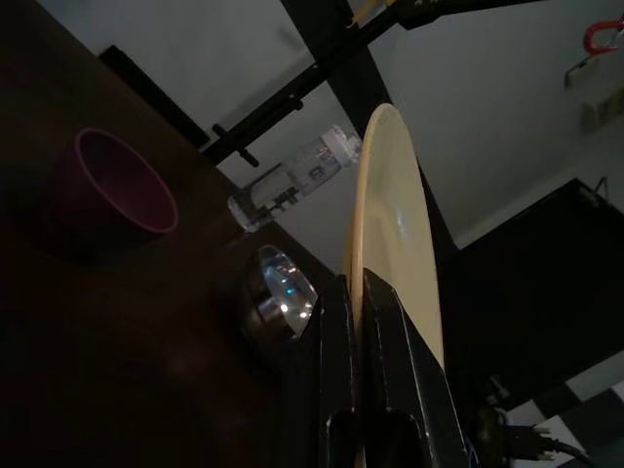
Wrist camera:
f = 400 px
**Question:** Identify the one closer to the camera: the surface at column 79, row 158 or the surface at column 357, row 450.
**Answer:** the surface at column 357, row 450

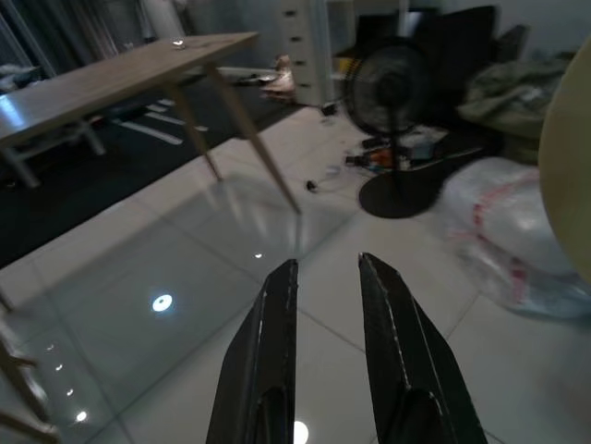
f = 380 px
**Question:** Identify the one closer to the camera: the surface at column 486, row 80 or the surface at column 274, row 323.
**Answer:** the surface at column 274, row 323

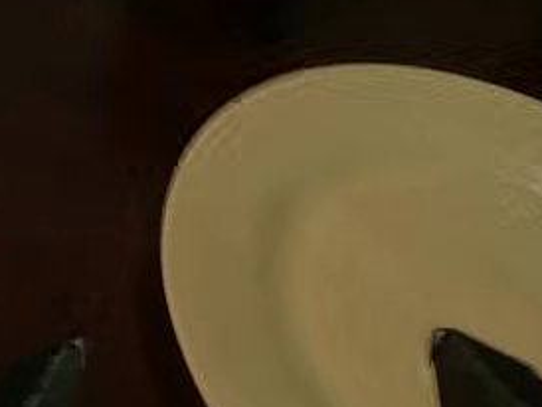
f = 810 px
**Question:** Identify the one closer to the camera: the surface at column 26, row 131 or the surface at column 117, row 374.
**Answer:** the surface at column 117, row 374

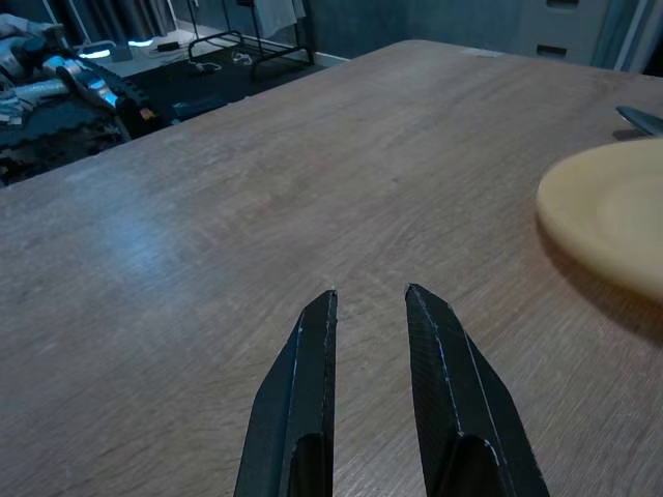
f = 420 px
**Question:** Identify the one closer to the camera: the surface at column 309, row 79 or the surface at column 75, row 310.
**Answer:** the surface at column 75, row 310

